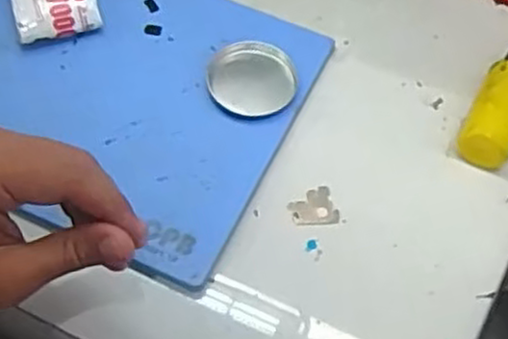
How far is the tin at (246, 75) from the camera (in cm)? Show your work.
Endpoints: (205, 80), (297, 80)
Real size: about 6.5 cm
Apparent size = 297 - 205 = 92 px
Focal length: about 750 px
Depth = focal length * real size / apparent size = 750 * 6.5 / 92 = 53.0 cm
